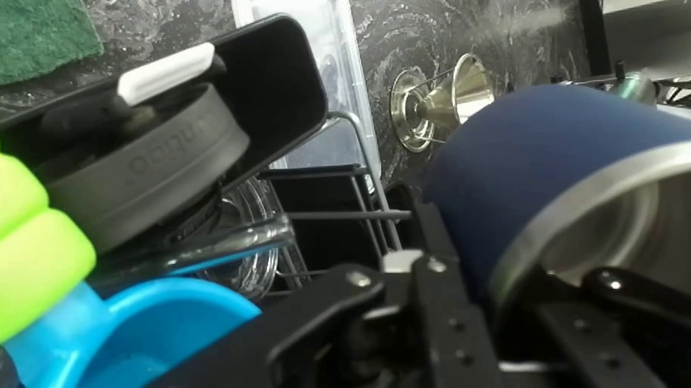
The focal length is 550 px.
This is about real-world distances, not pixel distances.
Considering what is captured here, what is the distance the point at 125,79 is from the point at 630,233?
16.9cm

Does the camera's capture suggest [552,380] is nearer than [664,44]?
Yes

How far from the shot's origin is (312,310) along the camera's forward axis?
0.11 metres

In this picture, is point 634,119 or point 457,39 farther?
point 457,39

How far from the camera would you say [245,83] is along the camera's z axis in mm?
268

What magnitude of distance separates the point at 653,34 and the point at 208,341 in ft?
4.66

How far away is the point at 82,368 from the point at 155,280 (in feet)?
0.12

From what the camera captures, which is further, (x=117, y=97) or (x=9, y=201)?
(x=117, y=97)

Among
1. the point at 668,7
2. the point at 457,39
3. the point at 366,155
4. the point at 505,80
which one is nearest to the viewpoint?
the point at 366,155

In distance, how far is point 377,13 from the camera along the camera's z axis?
0.63 metres

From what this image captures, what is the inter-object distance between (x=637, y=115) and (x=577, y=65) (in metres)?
1.27

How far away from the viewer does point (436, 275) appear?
12.3 centimetres

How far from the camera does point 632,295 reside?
0.12 m

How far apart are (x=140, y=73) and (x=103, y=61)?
0.777 ft

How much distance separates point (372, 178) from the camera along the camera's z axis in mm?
324

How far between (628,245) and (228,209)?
234 millimetres

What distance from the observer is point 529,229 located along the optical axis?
116mm

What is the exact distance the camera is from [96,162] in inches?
5.82

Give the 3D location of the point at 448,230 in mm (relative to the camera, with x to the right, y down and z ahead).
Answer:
(29, 10, 152)

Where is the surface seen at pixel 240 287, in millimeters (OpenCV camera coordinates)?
(-66, 59, 352)

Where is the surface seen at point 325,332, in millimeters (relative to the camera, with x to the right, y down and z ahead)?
(-4, 26, 106)

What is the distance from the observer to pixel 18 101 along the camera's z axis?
0.33 m

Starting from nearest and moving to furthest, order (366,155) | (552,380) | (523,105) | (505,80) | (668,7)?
(552,380), (523,105), (366,155), (505,80), (668,7)
